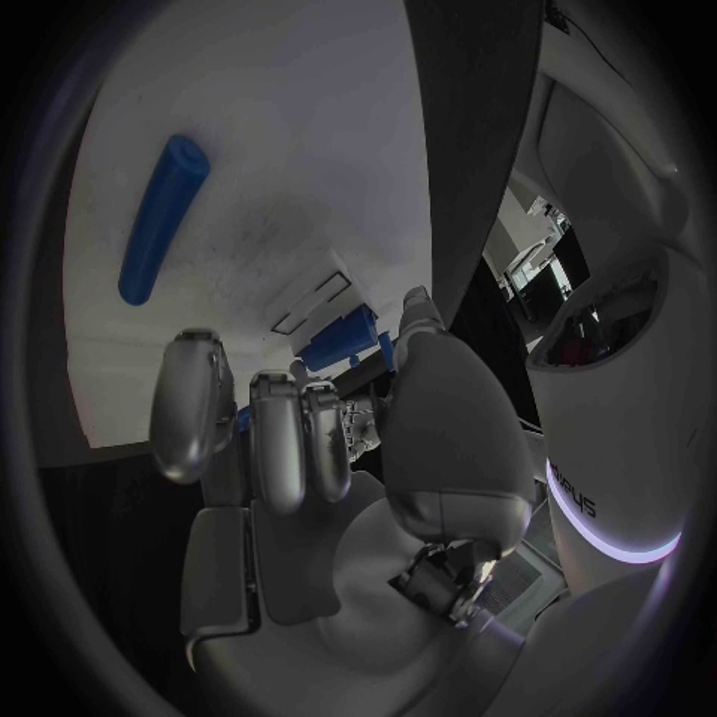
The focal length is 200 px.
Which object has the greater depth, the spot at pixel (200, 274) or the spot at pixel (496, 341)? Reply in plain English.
The spot at pixel (496, 341), I'd say.
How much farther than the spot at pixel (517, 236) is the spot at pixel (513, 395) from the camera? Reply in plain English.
Something like 0.193 metres.
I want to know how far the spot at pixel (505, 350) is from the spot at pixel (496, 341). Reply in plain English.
About 0.085 metres, straight-line.
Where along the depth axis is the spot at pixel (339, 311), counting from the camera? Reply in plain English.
It's about 0.137 metres away.
